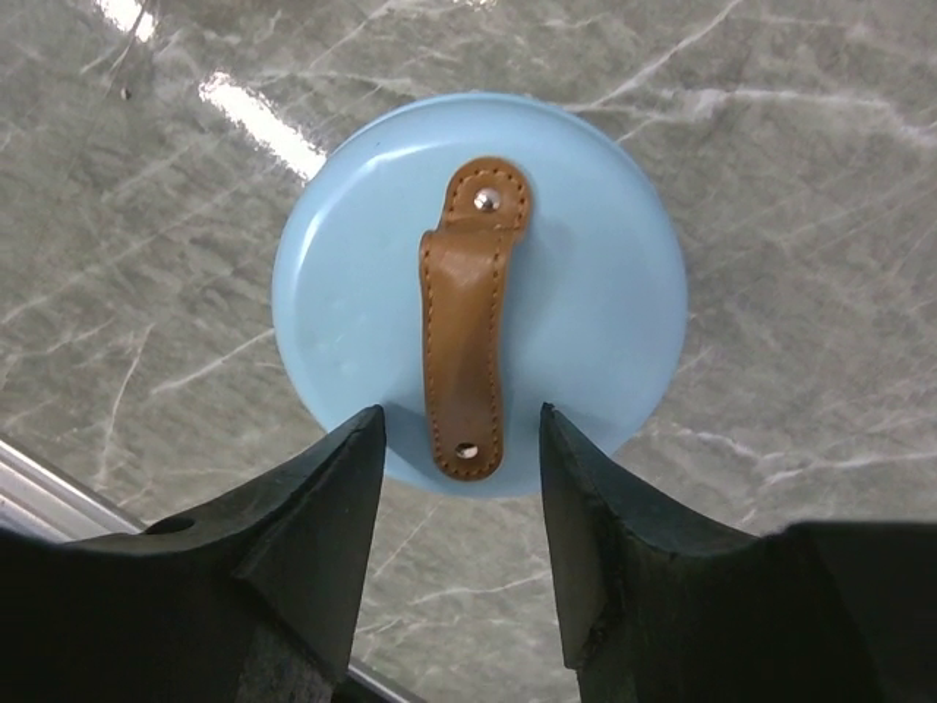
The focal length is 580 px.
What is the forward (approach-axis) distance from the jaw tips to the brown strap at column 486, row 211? 2.1 centimetres.
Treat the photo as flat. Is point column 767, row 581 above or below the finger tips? Below.
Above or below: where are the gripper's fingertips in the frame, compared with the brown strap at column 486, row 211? Below.
